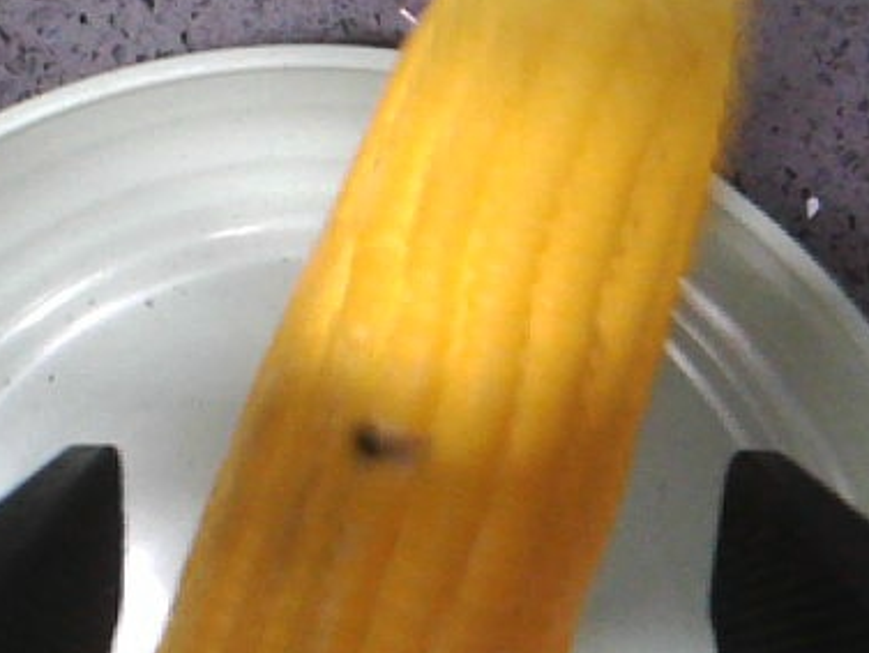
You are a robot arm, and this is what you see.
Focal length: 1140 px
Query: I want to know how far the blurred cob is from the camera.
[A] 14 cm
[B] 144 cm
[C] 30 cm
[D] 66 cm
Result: A
